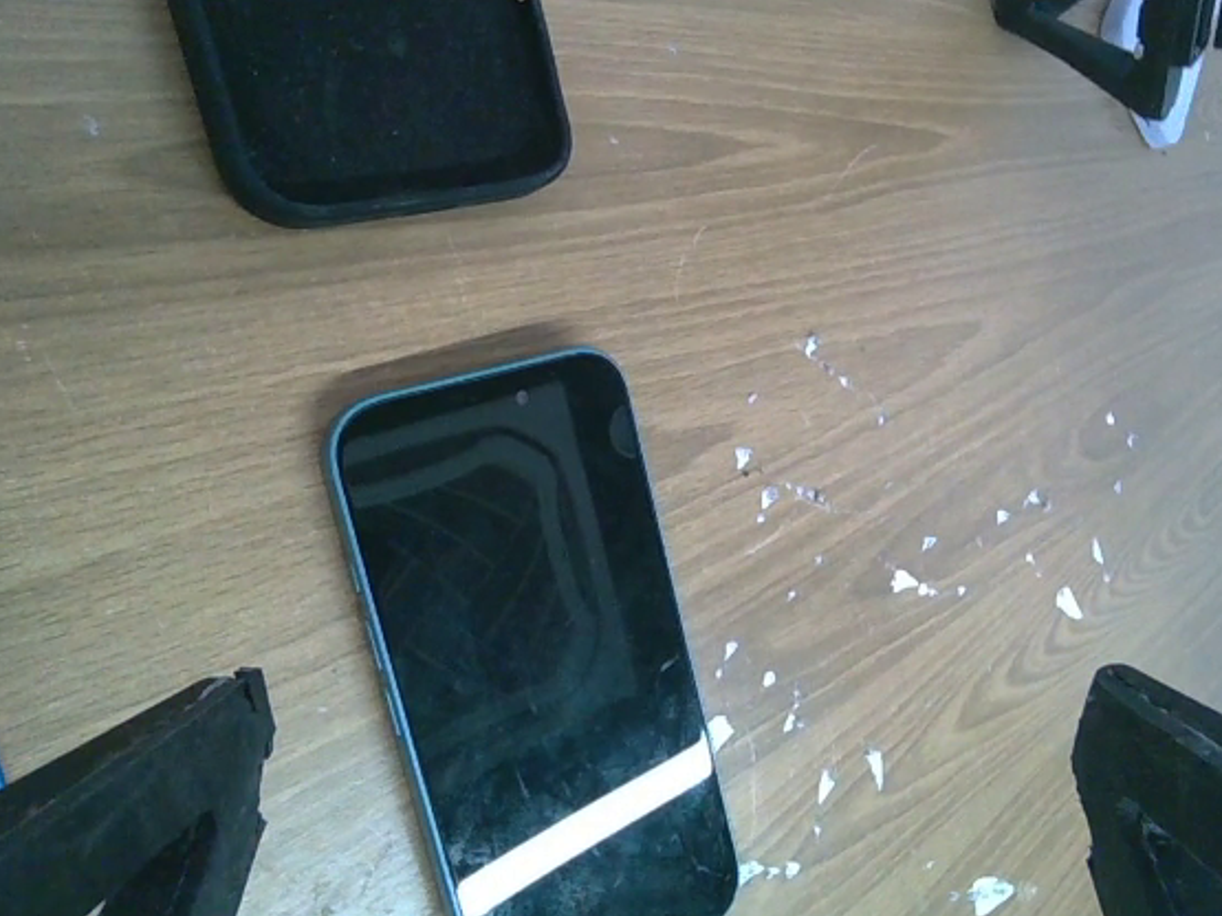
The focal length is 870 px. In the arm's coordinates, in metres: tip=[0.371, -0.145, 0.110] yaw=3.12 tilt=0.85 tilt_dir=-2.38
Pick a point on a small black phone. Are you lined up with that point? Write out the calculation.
Small black phone: pixel (492, 489)
Going straight down, the gripper lands at: (365, 638)
Error right in the picture ≈ 0.025 m
Error up in the picture ≈ 0.030 m
Picture right, in the arm's axes = (cos(yaw), sin(yaw)) = (cos(3.12), sin(3.12)) = (-1.000, 0.022)
Picture up, in the arm's axes = (-sin(yaw), cos(yaw)) = (-0.022, -1.000)
Move = error right · picture right + error up · picture up = 0.025 · (-1.000, 0.022) + 0.030 · (-0.022, -1.000) = (-0.026, -0.029) m
New position = tip + move = (0.371, -0.145) + (-0.026, -0.029) = (0.345, -0.174) m
Distance to move = √((-0.026)² + (-0.029)²) = 0.039 m
Lined up (within 0.02 m)? 0.039 ≥ 0.02, so no
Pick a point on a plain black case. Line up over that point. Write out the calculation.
Plain black case: pixel (368, 60)
Going straight down, the gripper lands at: (365, 638)
Error right in the picture ≈ -0.005 m
Error up in the picture ≈ 0.117 m
Picture right, in the arm's axes = (cos(yaw), sin(yaw)) = (cos(3.12), sin(3.12)) = (-1.000, 0.022)
Picture up, in the arm's axes = (-sin(yaw), cos(yaw)) = (-0.022, -1.000)
Move = error right · picture right + error up · picture up = -0.005 · (-1.000, 0.022) + 0.117 · (-0.022, -1.000) = (0.002, -0.117) m
New position = tip + move = (0.371, -0.145) + (0.002, -0.117) = (0.373, -0.262) m
Distance to move = √(0.002² + (-0.117)²) = 0.117 m
Lined up before moving (within 0.02 m)? 0.117 ≥ 0.02, so no
